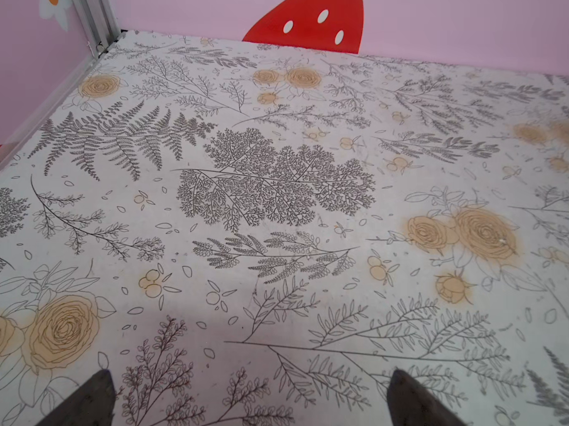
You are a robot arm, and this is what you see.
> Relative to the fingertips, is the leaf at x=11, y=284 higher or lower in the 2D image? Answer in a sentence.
In the 2D image, the leaf at x=11, y=284 appears higher than the fingertips.
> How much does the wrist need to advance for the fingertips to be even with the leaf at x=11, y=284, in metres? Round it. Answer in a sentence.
The fingertips would draw even with the leaf at x=11, y=284 after a forward move of 0.07 m.
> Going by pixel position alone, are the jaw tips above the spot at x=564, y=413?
Yes.
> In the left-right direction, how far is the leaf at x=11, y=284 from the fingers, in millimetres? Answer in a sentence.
To be in line with the leaf at x=11, y=284, the fingertips should slide 143 mm to the left.
